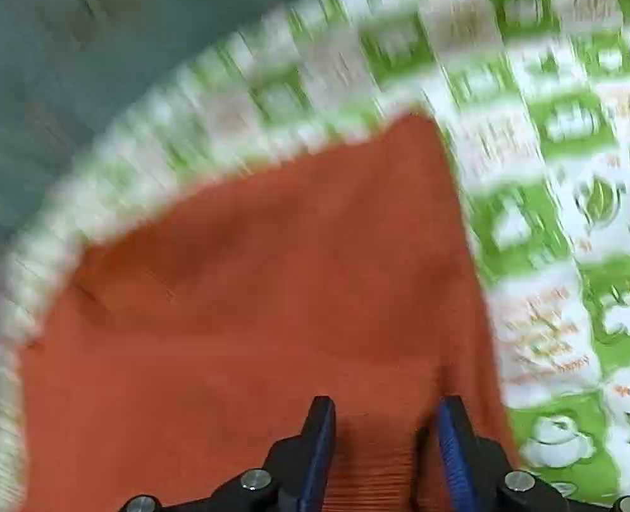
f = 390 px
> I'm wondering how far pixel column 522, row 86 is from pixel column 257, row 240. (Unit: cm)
16.1 centimetres
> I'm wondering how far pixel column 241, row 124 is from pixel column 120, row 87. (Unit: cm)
14.0 centimetres
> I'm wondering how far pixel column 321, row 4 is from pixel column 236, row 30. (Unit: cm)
7.9 centimetres
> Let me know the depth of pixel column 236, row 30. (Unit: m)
The depth is 0.254 metres.
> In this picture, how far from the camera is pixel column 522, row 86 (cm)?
That's 16.9 centimetres.
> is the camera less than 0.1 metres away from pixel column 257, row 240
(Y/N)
N
